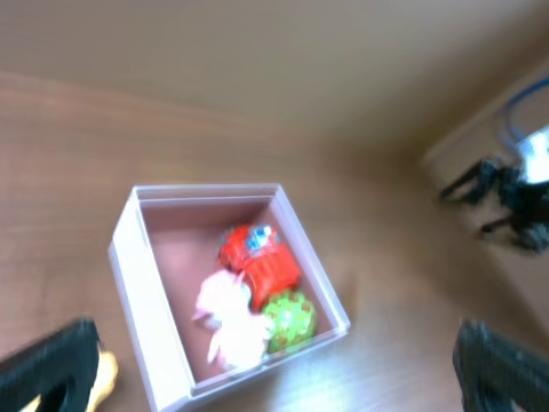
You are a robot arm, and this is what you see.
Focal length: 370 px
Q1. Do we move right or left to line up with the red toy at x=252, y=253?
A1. left

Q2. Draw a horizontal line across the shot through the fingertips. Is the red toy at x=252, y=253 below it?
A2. no

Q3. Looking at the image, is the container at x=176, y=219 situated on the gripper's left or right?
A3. left

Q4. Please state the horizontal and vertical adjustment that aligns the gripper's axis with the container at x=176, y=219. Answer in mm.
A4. left: 118 mm, down: 131 mm

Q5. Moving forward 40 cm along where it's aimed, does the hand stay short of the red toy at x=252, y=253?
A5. no

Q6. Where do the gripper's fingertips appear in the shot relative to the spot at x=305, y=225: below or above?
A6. below

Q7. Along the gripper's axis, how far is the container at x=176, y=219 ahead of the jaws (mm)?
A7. about 311 mm

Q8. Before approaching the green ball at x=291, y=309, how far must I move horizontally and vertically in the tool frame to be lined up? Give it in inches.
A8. right: 0.5 in, down: 7.9 in

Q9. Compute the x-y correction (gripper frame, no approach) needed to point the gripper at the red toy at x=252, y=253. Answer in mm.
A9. left: 30 mm, down: 165 mm

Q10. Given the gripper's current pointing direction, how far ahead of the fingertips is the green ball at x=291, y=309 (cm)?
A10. about 23.7 cm

